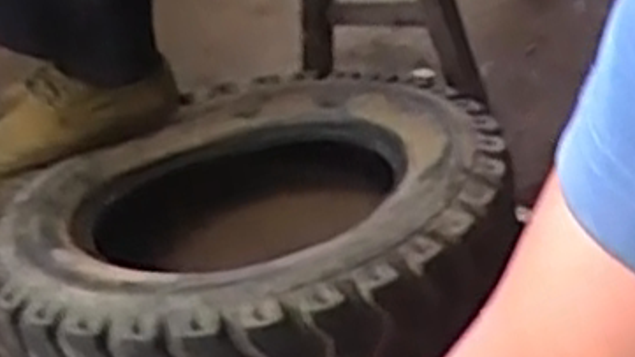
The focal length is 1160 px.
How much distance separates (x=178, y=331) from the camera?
0.920m

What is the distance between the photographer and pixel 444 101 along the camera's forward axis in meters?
1.266

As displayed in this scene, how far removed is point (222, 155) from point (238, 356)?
0.422 meters

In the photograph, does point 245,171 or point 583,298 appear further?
point 245,171

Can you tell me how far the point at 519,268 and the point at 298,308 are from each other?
2.027 feet

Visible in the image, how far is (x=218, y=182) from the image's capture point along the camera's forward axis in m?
1.283

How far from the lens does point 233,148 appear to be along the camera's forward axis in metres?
1.332

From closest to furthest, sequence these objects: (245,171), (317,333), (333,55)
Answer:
(317,333), (245,171), (333,55)

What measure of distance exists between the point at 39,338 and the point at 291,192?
0.371m

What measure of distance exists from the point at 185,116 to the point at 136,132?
71 millimetres

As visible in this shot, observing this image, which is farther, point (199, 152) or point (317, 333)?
point (199, 152)

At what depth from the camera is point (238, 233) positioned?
4.199 ft

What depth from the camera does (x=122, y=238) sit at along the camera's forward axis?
1.253 metres

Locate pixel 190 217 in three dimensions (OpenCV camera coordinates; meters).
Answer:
(-0.135, 0.041, 1.267)

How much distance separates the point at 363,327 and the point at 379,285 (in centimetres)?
3.7

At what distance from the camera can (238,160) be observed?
1301 millimetres

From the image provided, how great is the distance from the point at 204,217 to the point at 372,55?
48.7 cm

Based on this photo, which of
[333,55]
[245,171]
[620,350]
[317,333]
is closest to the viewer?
[620,350]

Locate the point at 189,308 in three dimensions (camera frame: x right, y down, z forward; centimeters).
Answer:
(-10.1, 10.3, 93.1)

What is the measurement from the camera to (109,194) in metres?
1.254

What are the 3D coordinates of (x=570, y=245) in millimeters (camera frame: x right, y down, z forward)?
(64, 17, 289)

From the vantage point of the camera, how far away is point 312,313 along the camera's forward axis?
36.34 inches

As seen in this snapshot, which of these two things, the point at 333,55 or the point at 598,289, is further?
the point at 333,55
